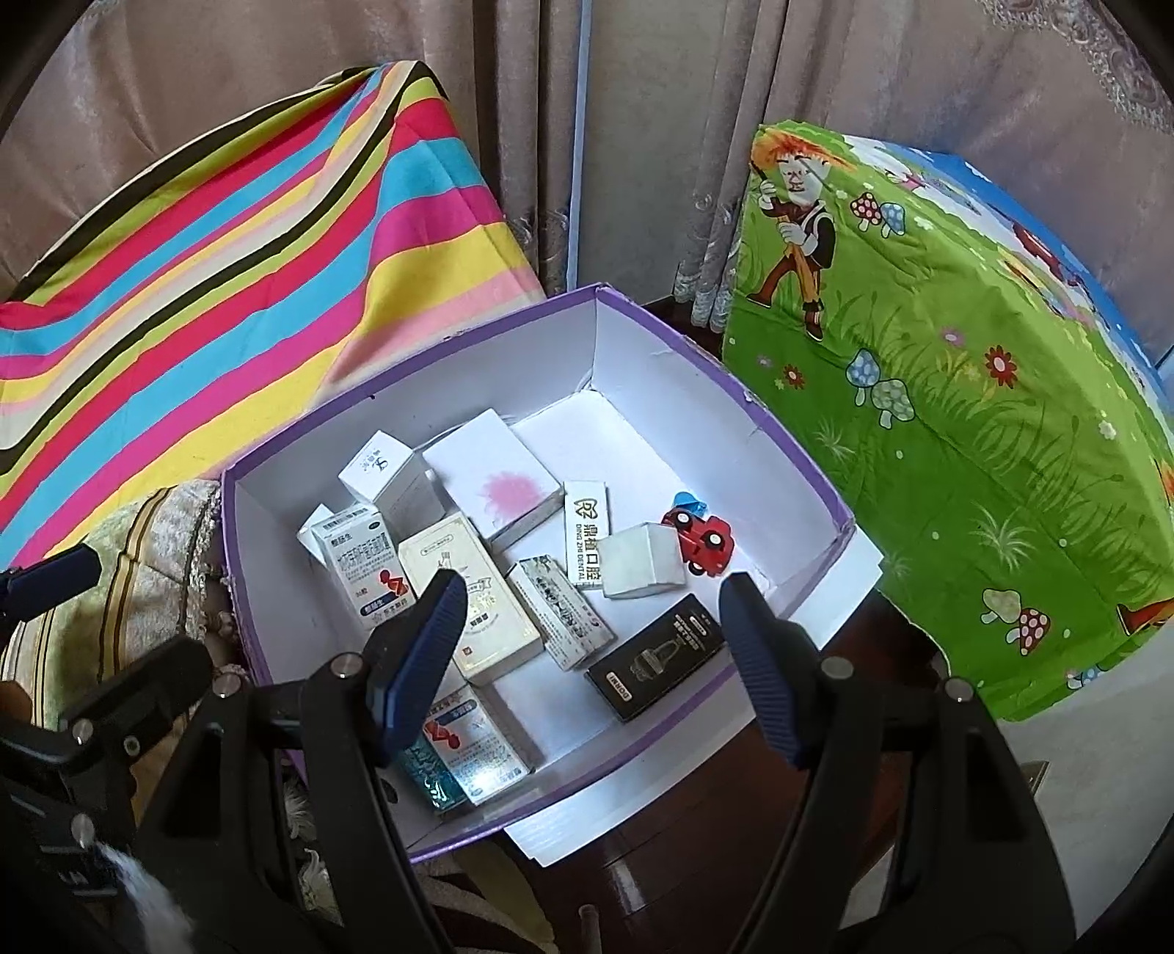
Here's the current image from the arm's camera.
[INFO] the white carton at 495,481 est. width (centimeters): 6.5
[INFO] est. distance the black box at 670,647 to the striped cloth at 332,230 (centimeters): 45.4
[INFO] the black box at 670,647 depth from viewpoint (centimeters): 25.1
